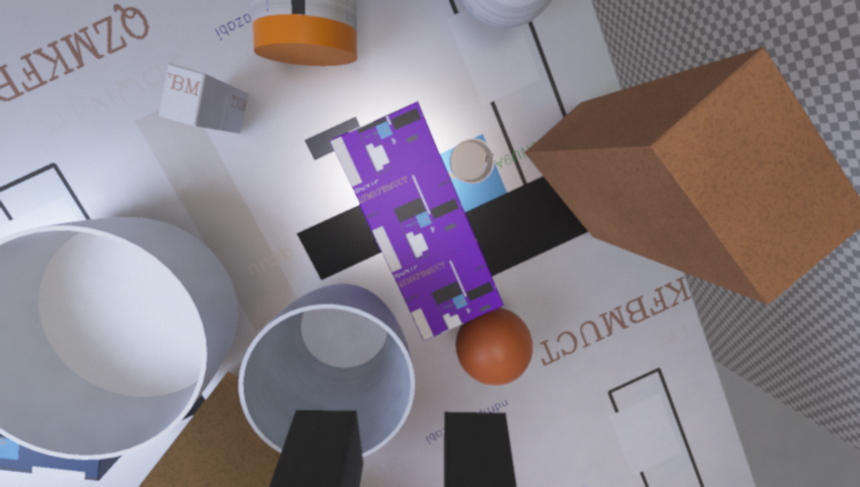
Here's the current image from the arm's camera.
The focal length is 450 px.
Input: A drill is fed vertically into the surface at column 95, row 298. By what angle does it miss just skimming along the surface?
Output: About 90 degrees.
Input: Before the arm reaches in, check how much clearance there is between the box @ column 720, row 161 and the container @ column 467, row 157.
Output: About 2.7 centimetres.
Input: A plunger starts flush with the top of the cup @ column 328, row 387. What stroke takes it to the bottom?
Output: About 9.1 centimetres.
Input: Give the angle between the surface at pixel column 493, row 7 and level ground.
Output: About 64 degrees.
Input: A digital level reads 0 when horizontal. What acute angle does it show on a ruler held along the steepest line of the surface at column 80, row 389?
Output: About 84 degrees.
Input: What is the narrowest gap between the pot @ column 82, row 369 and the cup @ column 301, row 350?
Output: About 2.9 centimetres.
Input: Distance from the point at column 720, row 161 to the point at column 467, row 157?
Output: About 17.9 centimetres.
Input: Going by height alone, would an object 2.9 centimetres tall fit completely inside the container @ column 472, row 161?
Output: No.
